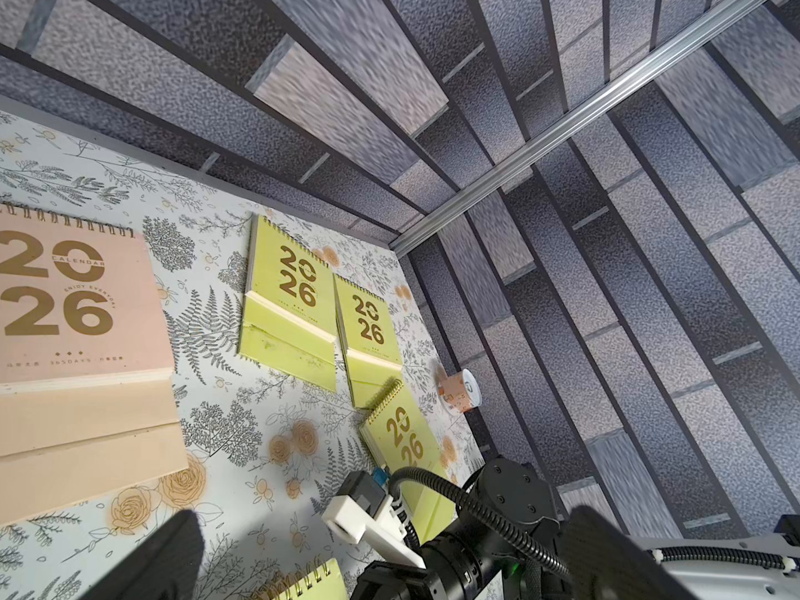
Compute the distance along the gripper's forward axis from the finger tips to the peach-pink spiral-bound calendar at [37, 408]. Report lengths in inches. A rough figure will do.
5 in

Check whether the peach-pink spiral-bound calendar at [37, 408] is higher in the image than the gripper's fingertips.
Yes

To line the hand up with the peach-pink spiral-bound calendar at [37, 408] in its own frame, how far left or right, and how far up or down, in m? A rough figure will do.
Left by 0.23 m, then down by 0.08 m

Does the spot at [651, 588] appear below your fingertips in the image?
Yes

